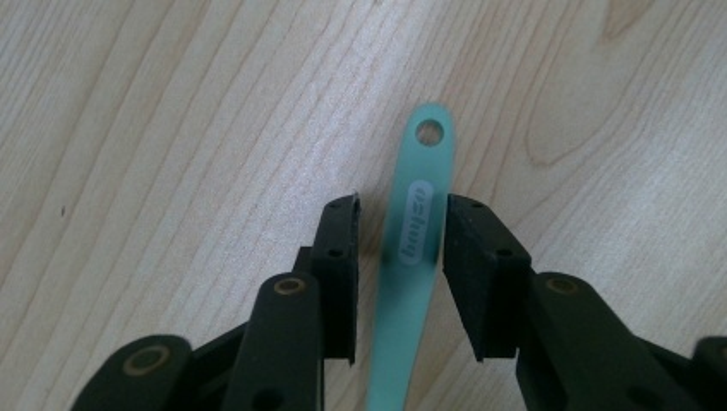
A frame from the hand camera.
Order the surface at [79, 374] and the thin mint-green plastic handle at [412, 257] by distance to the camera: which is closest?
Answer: the thin mint-green plastic handle at [412, 257]
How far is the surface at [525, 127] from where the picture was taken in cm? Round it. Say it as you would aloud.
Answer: eleven centimetres
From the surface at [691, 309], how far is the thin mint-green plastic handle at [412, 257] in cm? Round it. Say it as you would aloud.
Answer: nine centimetres
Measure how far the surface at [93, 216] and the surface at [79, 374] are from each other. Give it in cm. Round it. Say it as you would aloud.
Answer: six centimetres
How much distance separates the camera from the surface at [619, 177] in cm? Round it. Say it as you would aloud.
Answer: eleven centimetres
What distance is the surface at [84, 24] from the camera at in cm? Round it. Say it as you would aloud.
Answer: twelve centimetres
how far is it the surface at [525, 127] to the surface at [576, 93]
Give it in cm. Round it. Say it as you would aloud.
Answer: two centimetres
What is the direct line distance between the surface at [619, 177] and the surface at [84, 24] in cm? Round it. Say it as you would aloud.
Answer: seventeen centimetres
